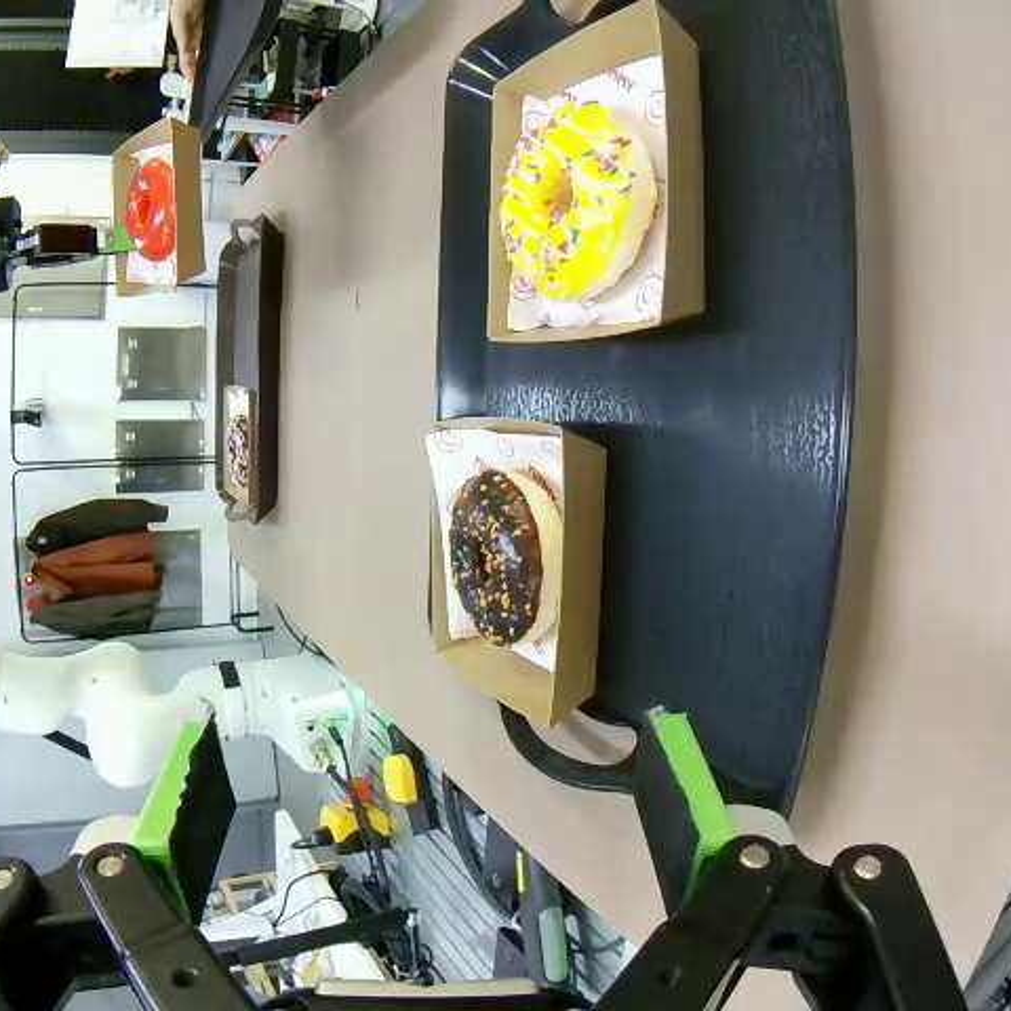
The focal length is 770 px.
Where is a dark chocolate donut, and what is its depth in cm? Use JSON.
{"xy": [493, 536], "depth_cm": 39.4}
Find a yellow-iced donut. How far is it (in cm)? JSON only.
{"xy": [578, 194], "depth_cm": 30.8}
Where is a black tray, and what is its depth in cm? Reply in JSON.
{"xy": [719, 411], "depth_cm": 29.2}
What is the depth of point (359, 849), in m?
1.025
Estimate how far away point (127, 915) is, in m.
0.082
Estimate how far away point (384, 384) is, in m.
0.613
